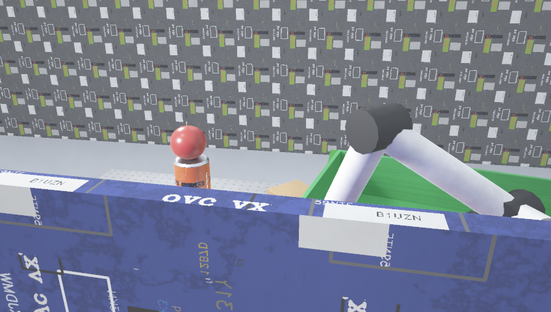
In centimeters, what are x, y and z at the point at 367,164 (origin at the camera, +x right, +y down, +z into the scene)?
(12.8, 1.2, 58.4)

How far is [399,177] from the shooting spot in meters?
1.104

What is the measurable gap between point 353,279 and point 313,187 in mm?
702

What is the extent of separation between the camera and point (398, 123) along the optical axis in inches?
21.53

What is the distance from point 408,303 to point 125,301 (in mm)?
175

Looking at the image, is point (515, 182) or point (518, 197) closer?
point (518, 197)

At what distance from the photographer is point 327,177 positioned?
3.408 feet

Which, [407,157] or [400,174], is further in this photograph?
[400,174]

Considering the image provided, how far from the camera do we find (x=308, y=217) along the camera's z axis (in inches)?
8.71

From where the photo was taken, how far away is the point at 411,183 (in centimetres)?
109.8

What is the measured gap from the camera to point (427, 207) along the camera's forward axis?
109.2cm

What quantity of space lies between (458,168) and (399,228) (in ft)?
1.304

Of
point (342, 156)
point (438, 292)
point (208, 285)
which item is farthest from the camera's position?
point (342, 156)

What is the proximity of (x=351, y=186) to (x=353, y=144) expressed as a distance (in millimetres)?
76

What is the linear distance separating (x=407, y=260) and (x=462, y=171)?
39.4cm

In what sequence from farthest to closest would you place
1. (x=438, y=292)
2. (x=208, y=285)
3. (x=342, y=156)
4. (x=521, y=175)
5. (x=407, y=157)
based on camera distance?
(x=342, y=156) > (x=521, y=175) > (x=407, y=157) > (x=208, y=285) > (x=438, y=292)

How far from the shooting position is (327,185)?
105.0cm

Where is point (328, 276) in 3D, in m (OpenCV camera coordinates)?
(0.029, 0.067, 0.232)

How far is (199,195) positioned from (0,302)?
17.7cm

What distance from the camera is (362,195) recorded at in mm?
1154

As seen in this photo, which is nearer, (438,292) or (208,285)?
(438,292)

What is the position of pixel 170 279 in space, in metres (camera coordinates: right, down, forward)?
(-0.064, 0.075, 0.256)

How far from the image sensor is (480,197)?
57.0 centimetres
